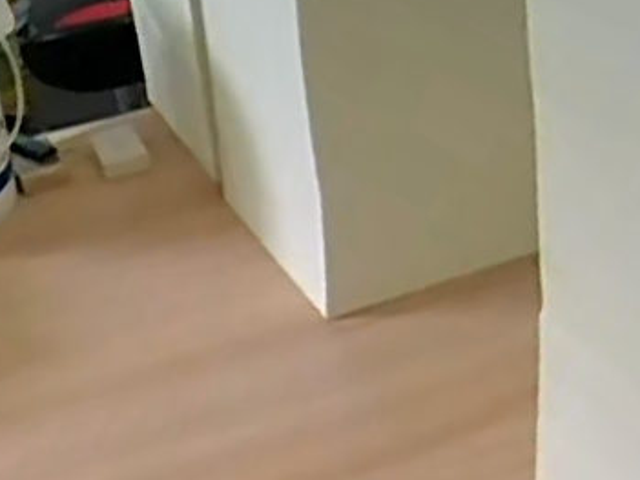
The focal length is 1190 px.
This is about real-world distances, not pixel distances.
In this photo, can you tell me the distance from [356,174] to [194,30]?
28.9 cm

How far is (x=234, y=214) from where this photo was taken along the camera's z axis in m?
1.164

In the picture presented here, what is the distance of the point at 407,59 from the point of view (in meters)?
0.857

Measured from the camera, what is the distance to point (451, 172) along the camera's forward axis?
95.8 centimetres

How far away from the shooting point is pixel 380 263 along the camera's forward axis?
1046 mm

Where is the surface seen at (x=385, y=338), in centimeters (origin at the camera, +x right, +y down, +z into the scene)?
(5.5, 8.3, 99.1)

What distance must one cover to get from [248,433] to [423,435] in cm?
13.4

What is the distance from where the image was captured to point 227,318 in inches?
40.12

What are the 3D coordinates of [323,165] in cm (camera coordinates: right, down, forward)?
(0.3, -6.0, 98.1)

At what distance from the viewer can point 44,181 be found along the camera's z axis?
4.146 feet

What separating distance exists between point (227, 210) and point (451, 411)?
0.356m

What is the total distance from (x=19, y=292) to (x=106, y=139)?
0.919 feet

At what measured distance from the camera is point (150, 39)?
1327mm

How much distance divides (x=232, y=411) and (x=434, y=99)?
0.285 meters

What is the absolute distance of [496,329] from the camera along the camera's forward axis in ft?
3.275

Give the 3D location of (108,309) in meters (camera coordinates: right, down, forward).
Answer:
(-0.187, 0.062, 1.044)

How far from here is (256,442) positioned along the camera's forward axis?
896 millimetres
